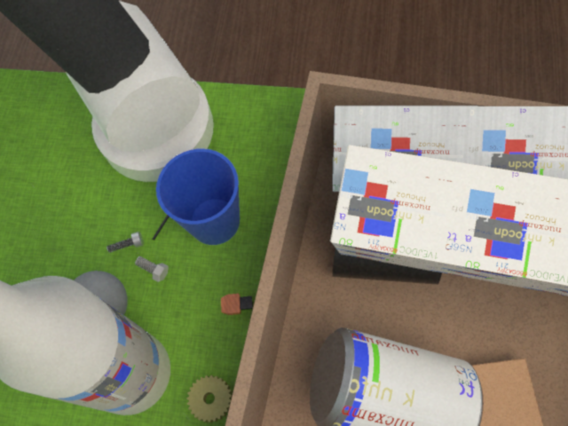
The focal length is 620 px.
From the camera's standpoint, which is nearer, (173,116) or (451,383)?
(451,383)

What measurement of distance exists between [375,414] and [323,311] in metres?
0.161

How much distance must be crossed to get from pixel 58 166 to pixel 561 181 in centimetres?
50.5

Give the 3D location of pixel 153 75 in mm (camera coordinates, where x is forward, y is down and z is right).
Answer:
(523, -116, -110)

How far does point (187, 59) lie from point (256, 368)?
4.646 feet

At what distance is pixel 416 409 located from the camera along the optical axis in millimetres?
432

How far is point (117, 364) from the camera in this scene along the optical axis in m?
0.439

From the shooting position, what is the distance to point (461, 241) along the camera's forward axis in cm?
36.5

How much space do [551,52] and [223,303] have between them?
141.2cm

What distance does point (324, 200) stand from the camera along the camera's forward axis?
622mm

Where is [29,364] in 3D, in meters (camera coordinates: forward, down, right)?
(0.368, 0.090, -0.151)

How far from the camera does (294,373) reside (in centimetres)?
56.0

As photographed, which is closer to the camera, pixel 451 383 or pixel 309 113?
pixel 451 383

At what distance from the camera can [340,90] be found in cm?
54.0

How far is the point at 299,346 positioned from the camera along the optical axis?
0.569 metres

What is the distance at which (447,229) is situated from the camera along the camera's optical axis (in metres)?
0.367
